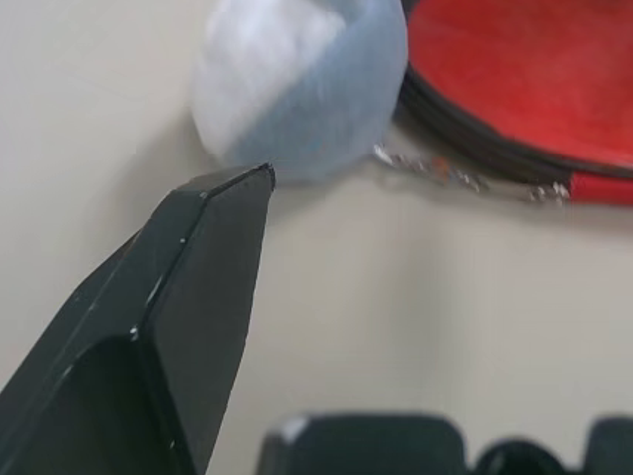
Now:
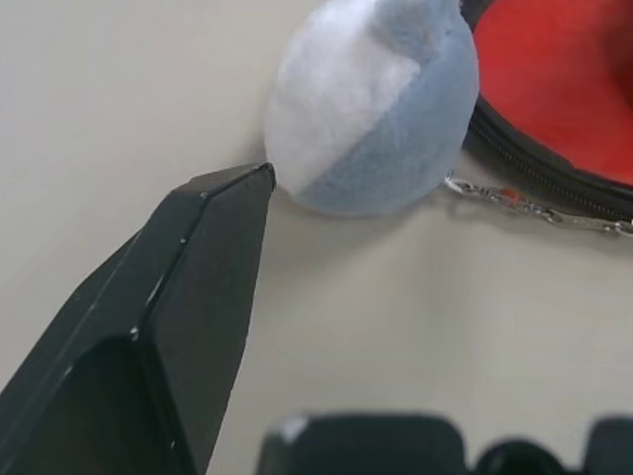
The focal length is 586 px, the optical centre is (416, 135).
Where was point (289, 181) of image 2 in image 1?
[213, 139]
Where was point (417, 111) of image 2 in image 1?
[343, 67]
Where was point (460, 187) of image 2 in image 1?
[391, 158]
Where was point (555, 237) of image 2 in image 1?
[482, 206]
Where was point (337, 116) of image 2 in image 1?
[262, 67]
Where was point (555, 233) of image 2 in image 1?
[482, 202]
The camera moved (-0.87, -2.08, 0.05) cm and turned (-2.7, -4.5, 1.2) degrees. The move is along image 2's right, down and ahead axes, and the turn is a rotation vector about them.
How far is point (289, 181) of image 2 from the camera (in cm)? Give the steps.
Same point in image 1: (213, 139)
Lens distortion: small
Without the rotation = (213, 139) rotated by (2.7, 4.5, -1.2) degrees = (263, 115)
Parallax in y = 115 - 181 = -66 px
Pixels from centre = 115 - 135 = -20 px
Depth = (focal length * move down - pixels from centre * move ahead) / parallax = (586 * (-2.08) - (-20) * 0.05) / (-66) = (-1218.88 - (-1)) / (-66) = -1217.88 / (-66) = 18.5 cm
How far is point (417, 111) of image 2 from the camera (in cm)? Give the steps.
Same point in image 1: (343, 67)
Lens distortion: small
Without the rotation = (343, 67) rotated by (2.7, 4.5, -1.2) degrees = (387, 40)
Parallax in y = 40 - 111 = -71 px
Pixels from centre = 40 - 135 = -95 px
Depth = (focal length * move down - pixels from centre * move ahead) / parallax = (586 * (-2.08) - (-95) * 0.05) / (-71) = (-1218.88 - (-4.75)) / (-71) = -1214.13 / (-71) = 17.1 cm
